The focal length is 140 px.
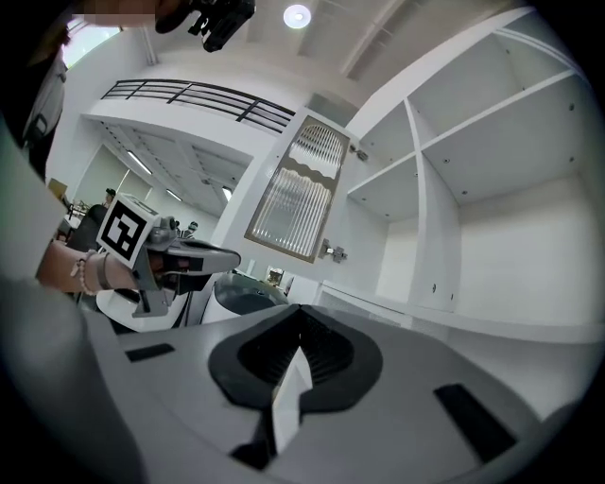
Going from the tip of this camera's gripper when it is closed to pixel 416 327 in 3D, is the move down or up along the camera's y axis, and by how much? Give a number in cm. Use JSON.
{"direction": "down", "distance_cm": 7.9}

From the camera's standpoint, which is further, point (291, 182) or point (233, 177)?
point (233, 177)

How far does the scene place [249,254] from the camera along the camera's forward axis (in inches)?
14.13

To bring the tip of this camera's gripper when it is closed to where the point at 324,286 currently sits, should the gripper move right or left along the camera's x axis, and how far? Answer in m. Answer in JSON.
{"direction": "right", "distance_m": 0.073}

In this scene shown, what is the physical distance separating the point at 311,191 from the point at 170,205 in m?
6.644

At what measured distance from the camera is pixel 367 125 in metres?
1.141

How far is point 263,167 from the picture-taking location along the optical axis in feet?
1.316

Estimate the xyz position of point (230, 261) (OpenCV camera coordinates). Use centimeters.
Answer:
(-10.5, 3.6, 19.6)

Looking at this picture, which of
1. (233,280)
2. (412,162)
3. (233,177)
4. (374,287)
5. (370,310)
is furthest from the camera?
(233,177)

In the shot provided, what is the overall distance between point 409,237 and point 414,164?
0.273 metres

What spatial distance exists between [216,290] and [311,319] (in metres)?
0.833

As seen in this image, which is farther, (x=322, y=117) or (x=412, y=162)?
(x=322, y=117)

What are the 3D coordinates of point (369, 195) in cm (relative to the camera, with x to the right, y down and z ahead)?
(22.5, -14.0, 43.9)

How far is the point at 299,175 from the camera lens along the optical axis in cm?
43.7

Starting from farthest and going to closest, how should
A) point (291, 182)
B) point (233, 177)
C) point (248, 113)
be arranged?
point (233, 177), point (248, 113), point (291, 182)

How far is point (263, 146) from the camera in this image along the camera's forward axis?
1597 mm

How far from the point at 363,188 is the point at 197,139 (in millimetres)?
2234

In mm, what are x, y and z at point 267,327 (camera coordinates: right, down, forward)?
(-19, 50, 70)

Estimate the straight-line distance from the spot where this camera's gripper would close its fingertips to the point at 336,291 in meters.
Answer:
0.265

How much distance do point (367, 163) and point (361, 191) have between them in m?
0.220

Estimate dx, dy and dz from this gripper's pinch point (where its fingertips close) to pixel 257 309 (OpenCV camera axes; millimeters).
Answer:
(-227, 333, 588)

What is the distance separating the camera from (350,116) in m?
2.582

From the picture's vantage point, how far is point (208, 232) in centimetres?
489.7

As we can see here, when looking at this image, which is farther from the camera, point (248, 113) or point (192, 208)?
point (192, 208)

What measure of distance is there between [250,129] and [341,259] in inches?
80.42

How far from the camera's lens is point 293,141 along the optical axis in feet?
1.467

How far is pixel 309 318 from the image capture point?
88 millimetres
